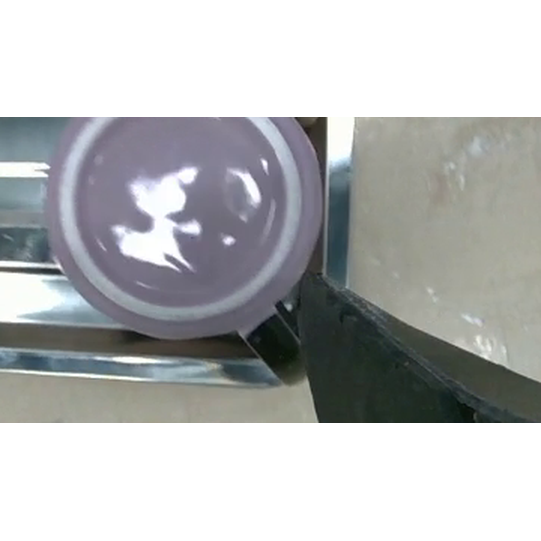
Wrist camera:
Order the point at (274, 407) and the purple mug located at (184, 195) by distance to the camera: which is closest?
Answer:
The purple mug located at (184, 195).
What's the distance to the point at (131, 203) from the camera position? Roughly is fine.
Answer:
Approx. 7 inches.
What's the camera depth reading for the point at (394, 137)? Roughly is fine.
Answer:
Approx. 11 inches.
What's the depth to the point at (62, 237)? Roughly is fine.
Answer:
Approx. 7 inches.
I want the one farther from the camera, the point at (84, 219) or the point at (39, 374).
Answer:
The point at (39, 374).
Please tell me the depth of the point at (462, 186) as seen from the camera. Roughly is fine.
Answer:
Approx. 11 inches.
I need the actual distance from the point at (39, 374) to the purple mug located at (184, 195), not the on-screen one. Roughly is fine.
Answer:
Approx. 5 inches.
